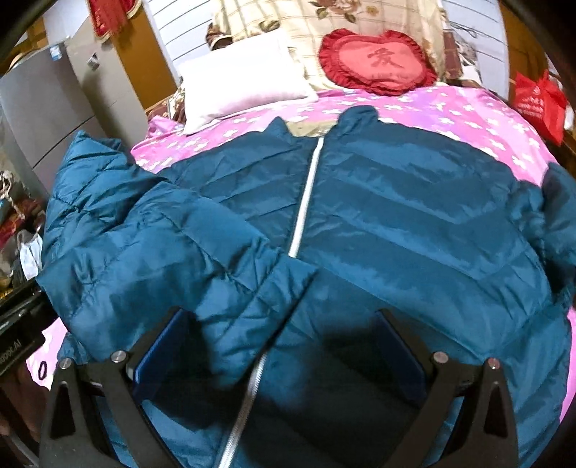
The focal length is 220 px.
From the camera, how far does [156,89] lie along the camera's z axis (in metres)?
0.894

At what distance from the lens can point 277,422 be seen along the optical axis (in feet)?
0.312

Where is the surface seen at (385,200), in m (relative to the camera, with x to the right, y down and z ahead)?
(0.101, -0.043, 0.186)

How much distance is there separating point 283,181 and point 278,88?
49.5cm

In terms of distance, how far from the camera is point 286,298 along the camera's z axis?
0.435ft

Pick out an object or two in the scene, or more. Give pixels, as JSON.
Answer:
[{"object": "grey cabinet", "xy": [47, 108]}]

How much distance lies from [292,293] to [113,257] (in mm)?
118

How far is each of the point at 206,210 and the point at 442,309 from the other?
17.0 cm

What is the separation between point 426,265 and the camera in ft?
0.431

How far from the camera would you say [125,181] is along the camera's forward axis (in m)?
0.148

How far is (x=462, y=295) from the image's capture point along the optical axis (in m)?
0.105

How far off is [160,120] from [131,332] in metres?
0.868

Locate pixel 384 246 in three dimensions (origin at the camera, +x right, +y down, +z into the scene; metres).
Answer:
(0.081, 0.000, 0.155)

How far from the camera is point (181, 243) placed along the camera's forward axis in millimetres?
124

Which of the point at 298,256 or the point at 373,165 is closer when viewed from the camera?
the point at 298,256

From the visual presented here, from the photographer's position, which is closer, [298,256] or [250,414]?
[250,414]

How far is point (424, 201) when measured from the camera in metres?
0.171

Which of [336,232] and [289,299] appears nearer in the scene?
[289,299]
